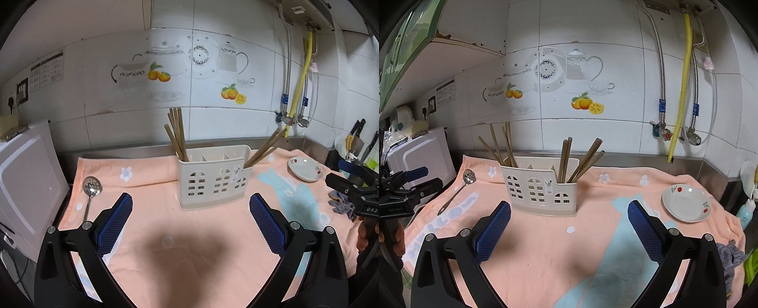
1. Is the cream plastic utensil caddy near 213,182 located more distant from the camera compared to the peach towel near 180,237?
Yes.
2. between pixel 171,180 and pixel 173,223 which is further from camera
Pixel 171,180.
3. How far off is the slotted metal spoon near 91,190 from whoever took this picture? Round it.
~36 centimeters.
